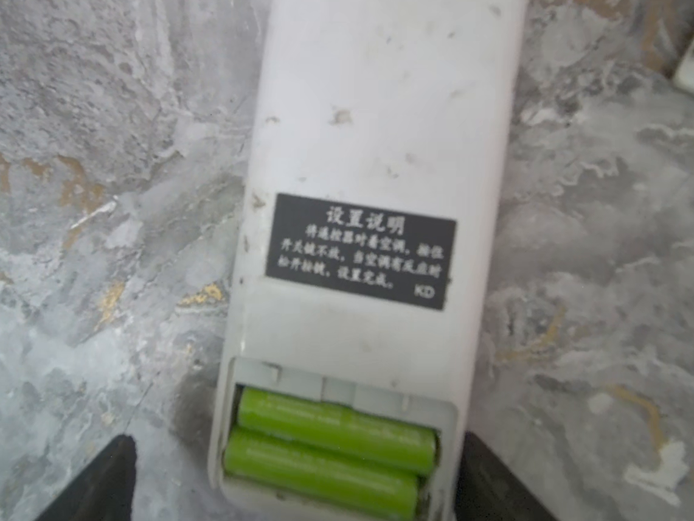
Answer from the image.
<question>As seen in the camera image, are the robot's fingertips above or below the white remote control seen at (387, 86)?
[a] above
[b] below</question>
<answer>[b] below</answer>
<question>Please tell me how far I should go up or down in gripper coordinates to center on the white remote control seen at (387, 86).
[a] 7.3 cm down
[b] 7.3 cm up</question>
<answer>[b] 7.3 cm up</answer>
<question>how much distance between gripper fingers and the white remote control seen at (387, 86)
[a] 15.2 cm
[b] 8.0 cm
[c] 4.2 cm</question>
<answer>[b] 8.0 cm</answer>
